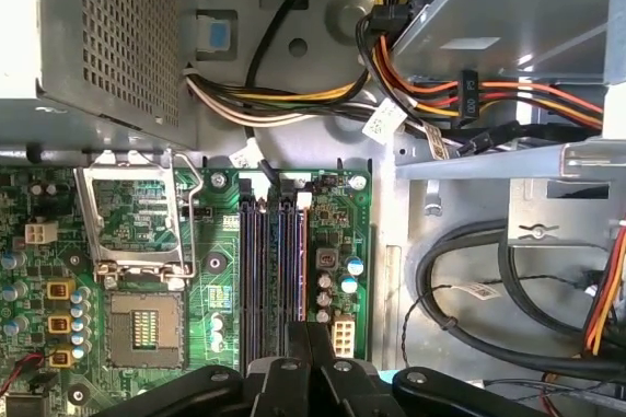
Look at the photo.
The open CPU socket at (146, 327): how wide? 4.1 centimeters
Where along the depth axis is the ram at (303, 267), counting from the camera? 21.7 centimeters
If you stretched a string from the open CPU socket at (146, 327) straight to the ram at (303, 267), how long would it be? 9.1 centimeters
